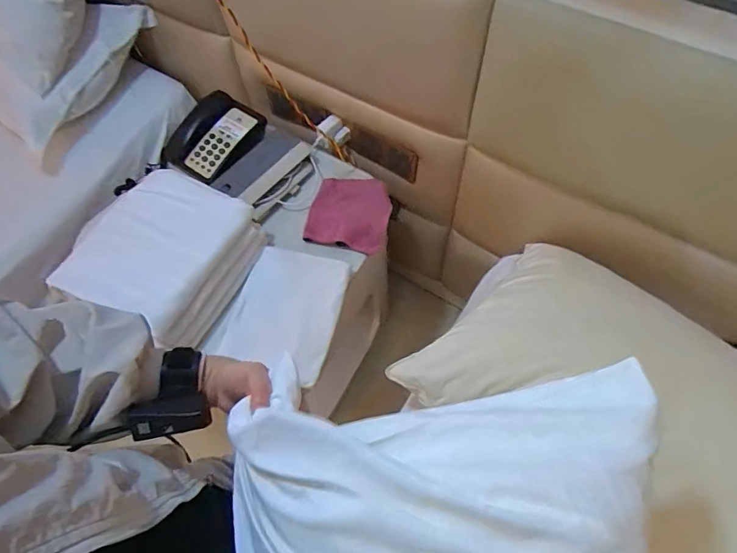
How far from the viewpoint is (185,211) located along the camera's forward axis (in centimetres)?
88.9

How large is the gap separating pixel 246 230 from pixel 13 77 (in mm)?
767

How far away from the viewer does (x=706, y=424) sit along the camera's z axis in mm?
649

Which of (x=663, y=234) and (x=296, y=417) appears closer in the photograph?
(x=296, y=417)

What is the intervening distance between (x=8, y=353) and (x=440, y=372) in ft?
1.842

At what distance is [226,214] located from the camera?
86.3 cm

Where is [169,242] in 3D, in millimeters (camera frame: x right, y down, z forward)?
(-363, -62, 855)

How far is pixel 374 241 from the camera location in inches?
37.54

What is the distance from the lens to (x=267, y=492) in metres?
0.381

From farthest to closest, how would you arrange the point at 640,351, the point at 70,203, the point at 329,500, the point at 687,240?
the point at 70,203, the point at 687,240, the point at 640,351, the point at 329,500

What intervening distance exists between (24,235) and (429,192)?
1106 mm

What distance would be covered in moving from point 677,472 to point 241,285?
763 mm

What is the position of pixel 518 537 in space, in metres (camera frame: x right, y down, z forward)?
(0.113, 0.196, 0.353)

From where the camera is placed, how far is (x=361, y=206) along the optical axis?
100.2 centimetres

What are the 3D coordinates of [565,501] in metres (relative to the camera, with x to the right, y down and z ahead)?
(0.151, 0.173, 0.361)

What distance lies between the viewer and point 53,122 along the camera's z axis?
1.130 m

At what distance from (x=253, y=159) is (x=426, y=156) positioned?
0.381 m

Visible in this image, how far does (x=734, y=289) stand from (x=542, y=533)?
72.1cm

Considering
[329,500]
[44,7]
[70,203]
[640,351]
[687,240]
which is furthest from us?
[70,203]

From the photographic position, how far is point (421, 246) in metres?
1.282

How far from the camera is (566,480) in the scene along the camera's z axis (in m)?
0.367

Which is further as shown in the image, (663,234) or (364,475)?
(663,234)

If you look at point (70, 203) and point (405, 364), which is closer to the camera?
point (405, 364)
